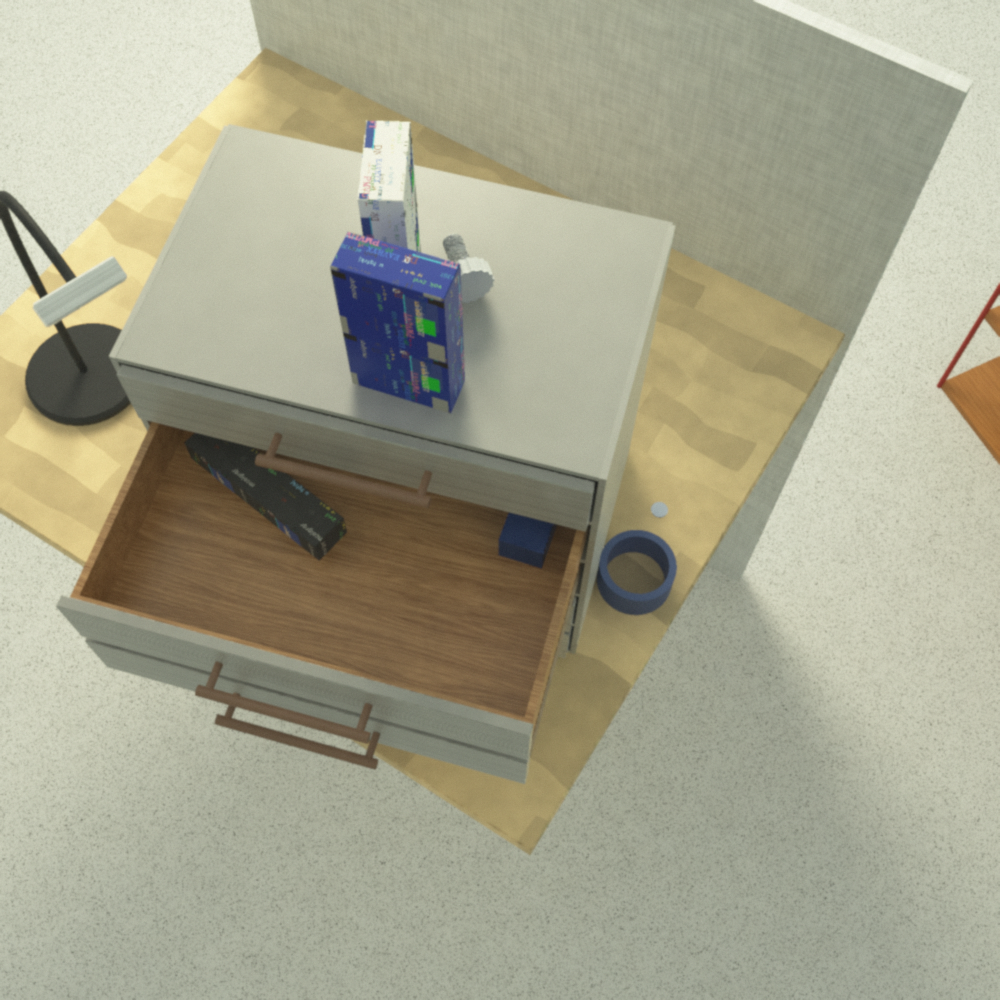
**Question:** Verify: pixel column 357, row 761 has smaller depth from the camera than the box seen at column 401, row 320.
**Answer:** No.

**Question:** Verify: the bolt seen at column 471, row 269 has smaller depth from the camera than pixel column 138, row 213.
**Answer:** Yes.

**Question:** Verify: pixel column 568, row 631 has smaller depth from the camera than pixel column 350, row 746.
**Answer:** Yes.

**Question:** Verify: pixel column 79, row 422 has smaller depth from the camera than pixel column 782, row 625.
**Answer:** Yes.

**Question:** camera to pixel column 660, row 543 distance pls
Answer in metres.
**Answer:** About 1.51m.

